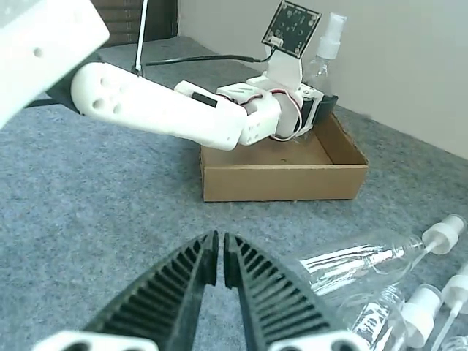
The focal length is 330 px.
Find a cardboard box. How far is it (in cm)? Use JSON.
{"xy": [330, 173], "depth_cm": 30.0}
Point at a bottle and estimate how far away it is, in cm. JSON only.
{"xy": [371, 314], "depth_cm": 22.1}
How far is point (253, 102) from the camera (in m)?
0.281
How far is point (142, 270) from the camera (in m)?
0.242
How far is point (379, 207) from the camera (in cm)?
32.4
